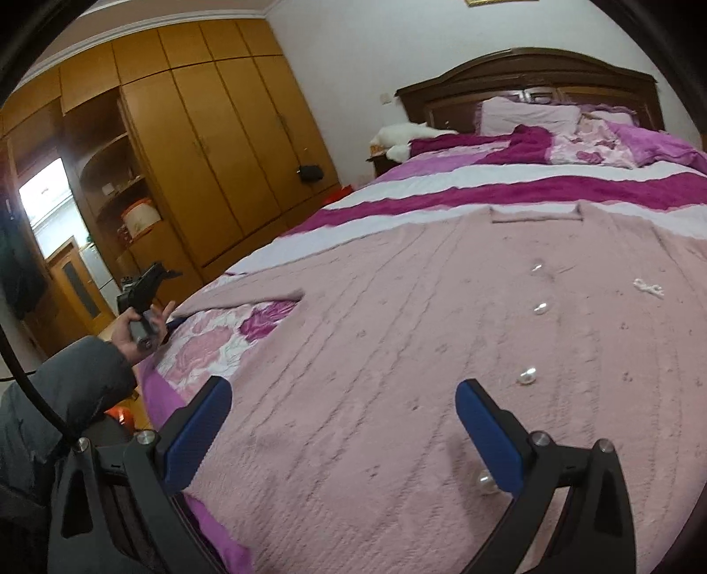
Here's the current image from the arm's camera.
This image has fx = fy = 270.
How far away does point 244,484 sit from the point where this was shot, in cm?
Maybe 15.0 cm.
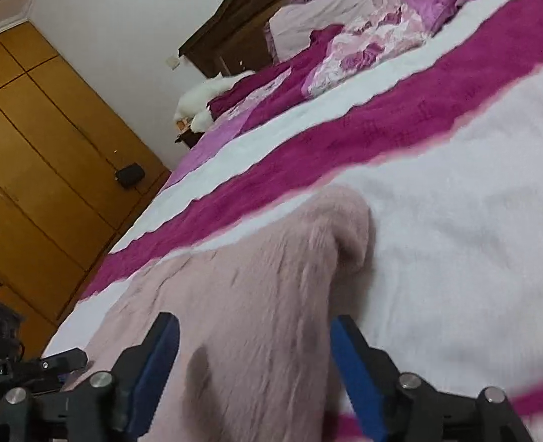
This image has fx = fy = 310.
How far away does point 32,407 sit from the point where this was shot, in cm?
Maybe 5.4 cm.
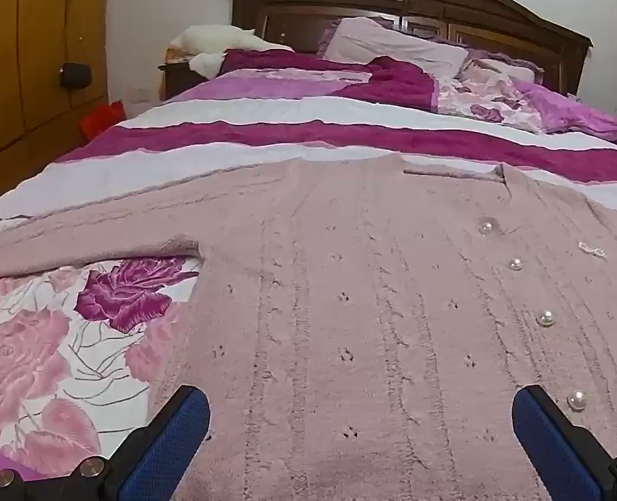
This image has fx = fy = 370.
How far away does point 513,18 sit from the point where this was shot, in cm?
Maybe 150.7 cm.
